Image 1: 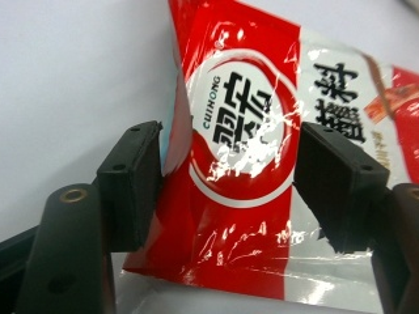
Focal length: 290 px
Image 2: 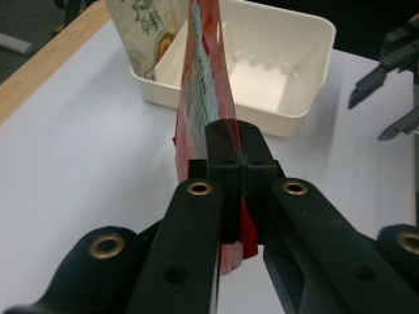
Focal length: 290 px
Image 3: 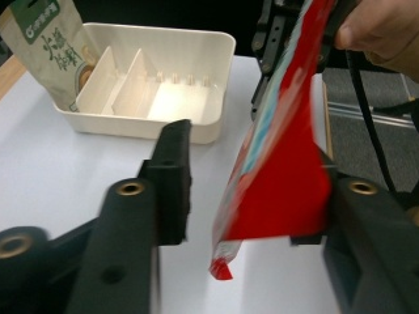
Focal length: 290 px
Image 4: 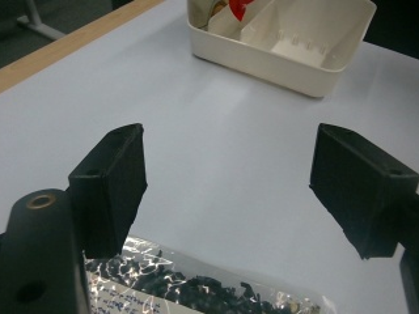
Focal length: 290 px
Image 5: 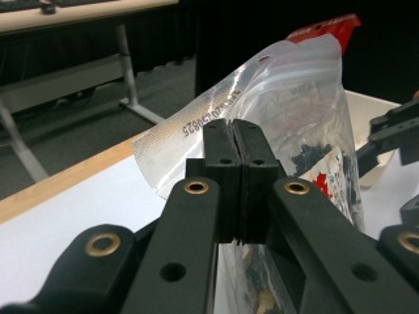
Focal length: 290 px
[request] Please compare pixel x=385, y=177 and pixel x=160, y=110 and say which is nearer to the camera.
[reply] Pixel x=385, y=177 is the nearer one.
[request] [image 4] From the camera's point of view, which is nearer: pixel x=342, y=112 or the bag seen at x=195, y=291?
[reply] I'd say the bag seen at x=195, y=291.
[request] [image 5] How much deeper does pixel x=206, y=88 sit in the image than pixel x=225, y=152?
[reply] About 1583 millimetres further away.
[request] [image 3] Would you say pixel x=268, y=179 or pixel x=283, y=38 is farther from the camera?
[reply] Pixel x=283, y=38, I'd say.
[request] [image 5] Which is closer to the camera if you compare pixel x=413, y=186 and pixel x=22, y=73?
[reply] That would be pixel x=413, y=186.
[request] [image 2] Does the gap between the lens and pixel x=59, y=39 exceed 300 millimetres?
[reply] Yep.
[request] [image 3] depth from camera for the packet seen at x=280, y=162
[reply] About 74 millimetres.
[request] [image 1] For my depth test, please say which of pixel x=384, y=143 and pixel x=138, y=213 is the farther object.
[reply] Pixel x=384, y=143, I'd say.
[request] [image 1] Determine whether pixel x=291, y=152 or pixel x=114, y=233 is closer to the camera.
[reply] Pixel x=114, y=233 is nearer.
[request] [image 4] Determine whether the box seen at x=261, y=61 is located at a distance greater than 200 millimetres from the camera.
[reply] Yep.
